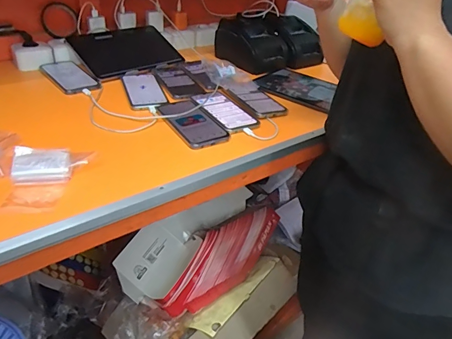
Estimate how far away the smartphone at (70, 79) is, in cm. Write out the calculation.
Edge pixels: (39, 67), (100, 86)
Physical size across the line of sight ≈ 14.6 cm
Size in pixels = √((100 − 39)² + (86 − 67)²) = 64 px
Focal length ≈ 370 px
Depth = focal length × physical size / size in pixels = 370 × 14.6 / 64 = 84.4 cm
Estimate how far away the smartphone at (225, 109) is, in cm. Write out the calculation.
Edge pixels: (191, 97), (258, 124)
Physical size across the line of sight ≈ 14.8 cm
Size in pixels = √((258 − 191)² + (124 − 97)²) = 72 px
Depth = focal length × physical size / size in pixels = 370 × 14.8 / 72 = 76.1 cm
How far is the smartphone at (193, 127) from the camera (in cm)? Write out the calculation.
Edge pixels: (157, 107), (229, 138)
Physical size across the line of sight ≈ 14.8 cm
Size in pixels = √((229 − 157)² + (138 − 107)²) = 78 px
Depth = focal length × physical size / size in pixels = 370 × 14.8 / 78 = 70.2 cm
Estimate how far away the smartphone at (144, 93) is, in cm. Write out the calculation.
Edge pixels: (137, 74), (149, 107)
Physical size across the line of sight ≈ 7.9 cm
Size in pixels = √((149 − 137)² + (107 − 74)²) = 35 px
Depth = focal length × physical size / size in pixels = 370 × 7.9 / 35 = 83.5 cm
